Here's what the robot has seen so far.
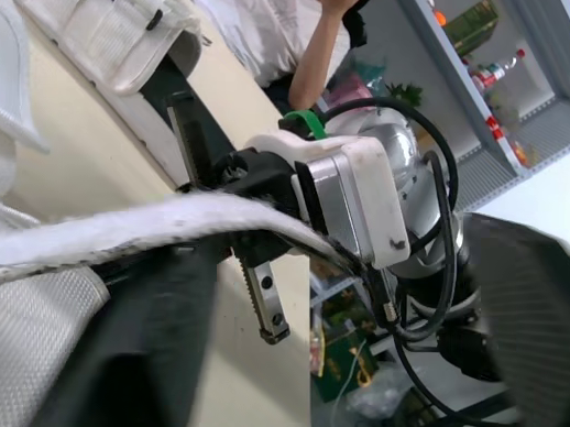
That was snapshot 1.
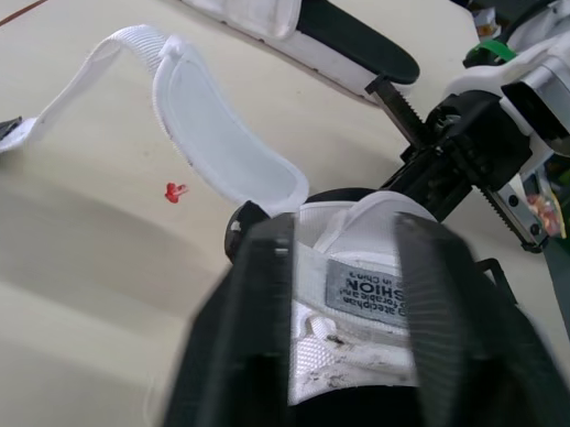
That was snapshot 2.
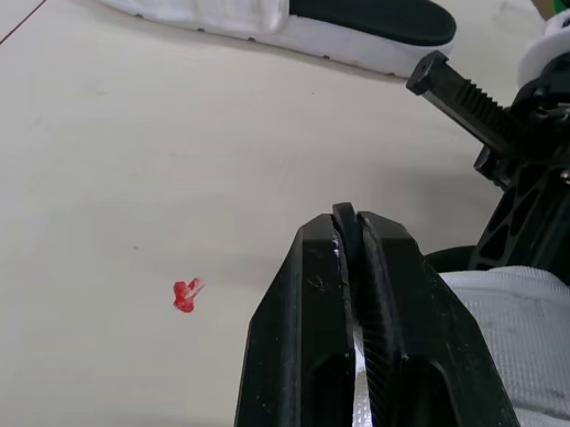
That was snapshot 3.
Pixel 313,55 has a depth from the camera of 11.1 in.
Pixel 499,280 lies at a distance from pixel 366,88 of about 7.4 in.
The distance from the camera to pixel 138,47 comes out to 10.3 in.
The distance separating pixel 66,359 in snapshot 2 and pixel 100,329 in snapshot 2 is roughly 0.6 in.
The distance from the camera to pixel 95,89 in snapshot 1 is 12.0 in.
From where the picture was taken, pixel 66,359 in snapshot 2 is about 6.4 in away.
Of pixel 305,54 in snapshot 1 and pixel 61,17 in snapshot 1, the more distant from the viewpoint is pixel 305,54 in snapshot 1.
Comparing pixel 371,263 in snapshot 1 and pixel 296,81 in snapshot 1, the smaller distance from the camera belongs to pixel 371,263 in snapshot 1.
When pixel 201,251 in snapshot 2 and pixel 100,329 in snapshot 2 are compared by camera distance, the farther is pixel 201,251 in snapshot 2.
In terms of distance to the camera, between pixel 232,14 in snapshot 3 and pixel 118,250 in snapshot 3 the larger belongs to pixel 232,14 in snapshot 3.
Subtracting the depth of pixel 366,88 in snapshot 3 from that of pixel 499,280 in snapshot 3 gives -6.4 in.
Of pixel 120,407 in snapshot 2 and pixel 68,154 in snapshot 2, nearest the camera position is pixel 120,407 in snapshot 2.
